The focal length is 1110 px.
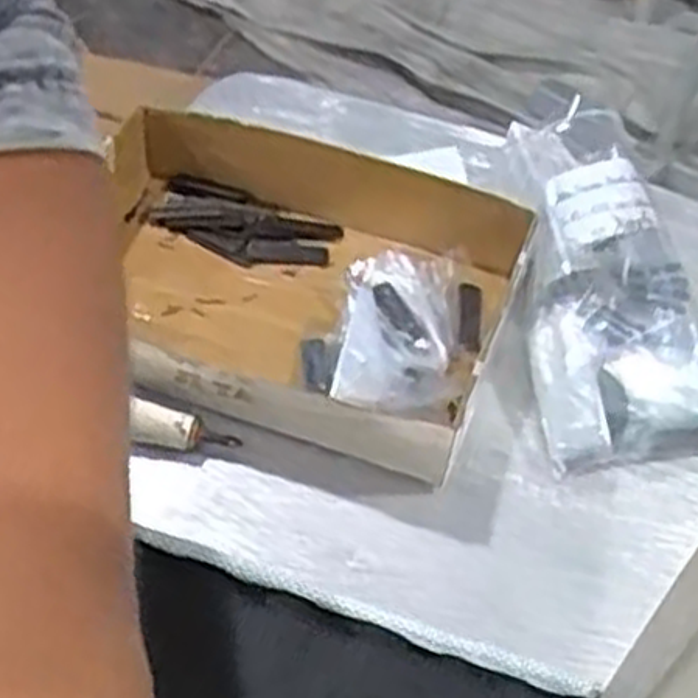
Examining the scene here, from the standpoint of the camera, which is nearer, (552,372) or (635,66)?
(552,372)

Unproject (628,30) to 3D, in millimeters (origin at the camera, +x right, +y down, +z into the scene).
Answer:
(666, -757, 2721)

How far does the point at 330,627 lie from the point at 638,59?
7.831 ft

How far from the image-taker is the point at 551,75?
2294mm

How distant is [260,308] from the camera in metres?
0.811

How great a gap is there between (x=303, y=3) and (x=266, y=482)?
6.870 ft

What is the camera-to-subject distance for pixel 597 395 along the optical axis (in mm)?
720

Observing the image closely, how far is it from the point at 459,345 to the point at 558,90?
64.86 inches

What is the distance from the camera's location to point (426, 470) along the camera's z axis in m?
0.697

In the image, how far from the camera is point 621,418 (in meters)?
0.724

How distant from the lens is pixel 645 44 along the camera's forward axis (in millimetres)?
2628

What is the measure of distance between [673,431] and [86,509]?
58.8cm

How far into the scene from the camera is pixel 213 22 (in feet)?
8.570

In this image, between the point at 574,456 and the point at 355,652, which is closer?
the point at 355,652

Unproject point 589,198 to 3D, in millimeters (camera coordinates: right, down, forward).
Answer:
(160, -100, 749)

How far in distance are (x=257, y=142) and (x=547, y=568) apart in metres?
0.395

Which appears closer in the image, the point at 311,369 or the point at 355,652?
the point at 355,652

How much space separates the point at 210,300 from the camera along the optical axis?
0.804 metres

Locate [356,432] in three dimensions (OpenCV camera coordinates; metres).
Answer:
(0.005, 0.052, 0.684)

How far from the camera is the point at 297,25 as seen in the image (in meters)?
2.489

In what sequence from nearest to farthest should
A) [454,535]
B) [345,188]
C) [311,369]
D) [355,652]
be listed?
[355,652], [454,535], [311,369], [345,188]

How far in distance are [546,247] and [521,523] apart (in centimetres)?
20.5

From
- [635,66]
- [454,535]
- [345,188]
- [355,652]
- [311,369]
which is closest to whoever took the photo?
[355,652]
